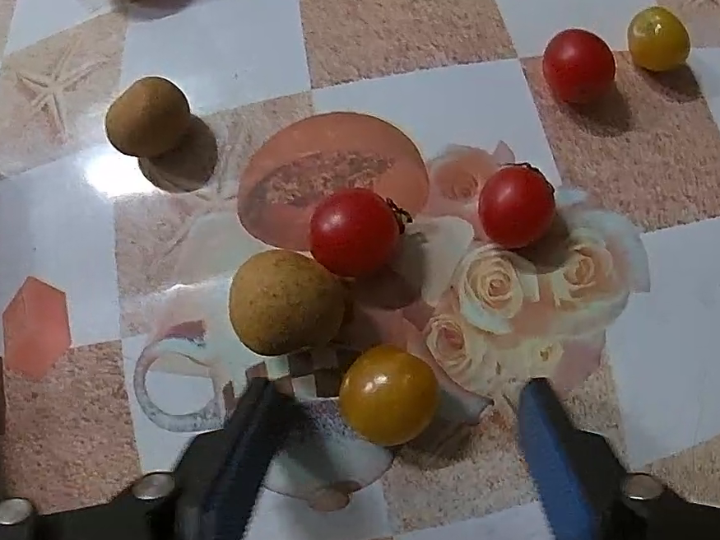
Sliding the yellow tomato near x=391, y=390 over to the red tomato near x=578, y=59 would move it in the image in this vertical direction: up.
the way the red tomato near x=578, y=59 has to move sideways to be horizontally centred in the shot: left.
Left/right direction to push the yellow tomato near x=391, y=390 to the red tomato near x=578, y=59: right.
